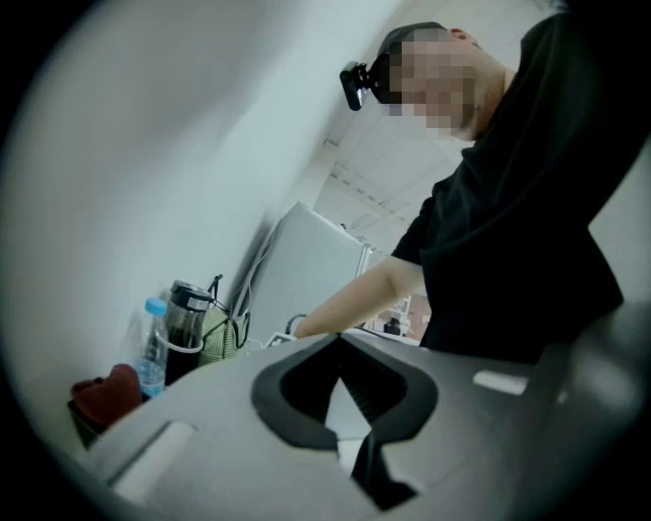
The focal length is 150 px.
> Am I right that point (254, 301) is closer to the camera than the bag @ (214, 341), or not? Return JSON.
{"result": false}
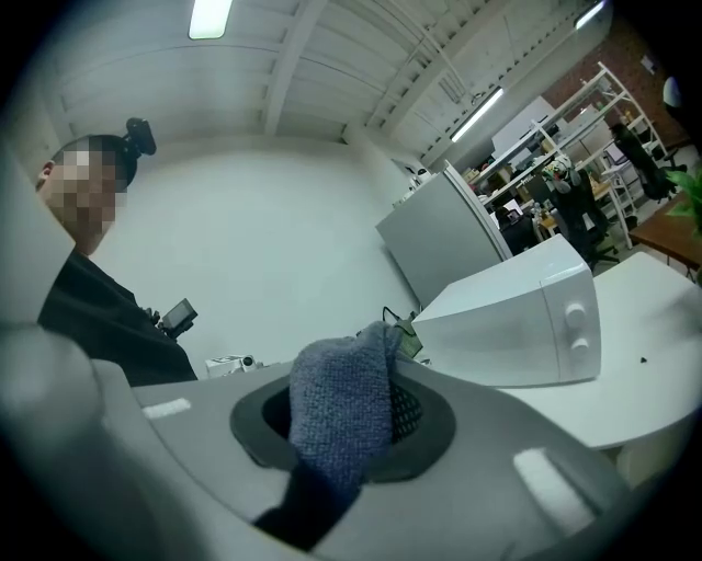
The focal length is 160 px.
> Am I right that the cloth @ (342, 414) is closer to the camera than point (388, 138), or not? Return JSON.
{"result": true}
